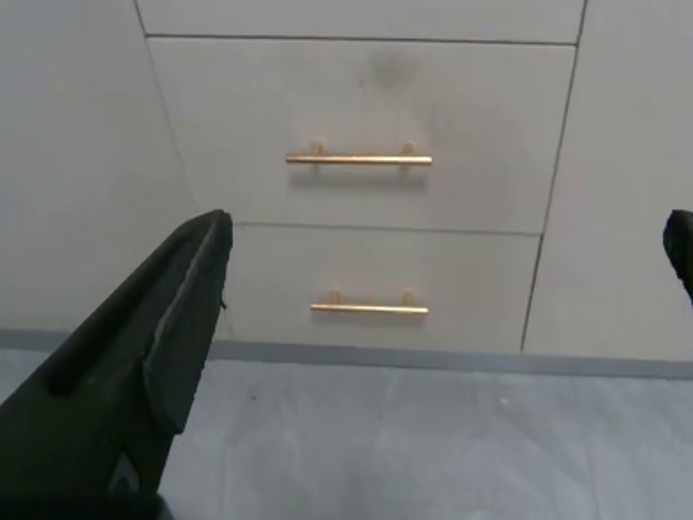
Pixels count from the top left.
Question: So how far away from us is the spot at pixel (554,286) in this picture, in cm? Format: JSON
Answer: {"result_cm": 66.9}

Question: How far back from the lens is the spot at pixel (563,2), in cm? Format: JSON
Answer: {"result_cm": 46.6}

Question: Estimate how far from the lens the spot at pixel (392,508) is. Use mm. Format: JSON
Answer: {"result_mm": 739}

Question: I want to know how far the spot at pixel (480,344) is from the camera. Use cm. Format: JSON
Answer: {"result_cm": 75.2}

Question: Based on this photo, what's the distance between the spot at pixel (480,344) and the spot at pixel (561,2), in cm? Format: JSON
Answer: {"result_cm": 43.7}

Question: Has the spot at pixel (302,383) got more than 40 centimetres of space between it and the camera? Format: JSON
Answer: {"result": true}

